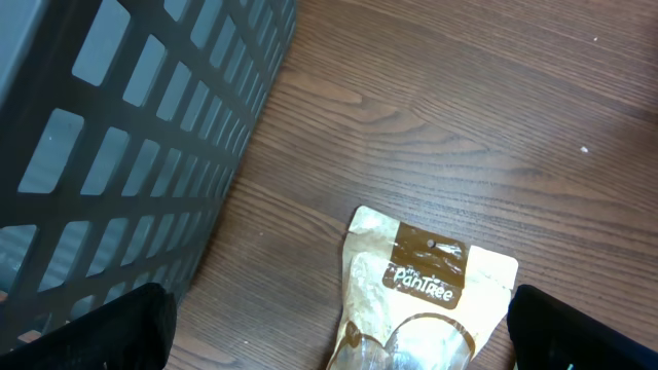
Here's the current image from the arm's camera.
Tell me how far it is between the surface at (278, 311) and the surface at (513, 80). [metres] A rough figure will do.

0.33 m.

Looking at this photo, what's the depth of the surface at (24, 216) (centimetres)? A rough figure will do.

10 cm.

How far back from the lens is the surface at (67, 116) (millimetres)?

100 mm.

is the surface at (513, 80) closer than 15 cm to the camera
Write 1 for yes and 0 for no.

0

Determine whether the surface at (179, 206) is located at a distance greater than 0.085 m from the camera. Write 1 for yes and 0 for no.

1

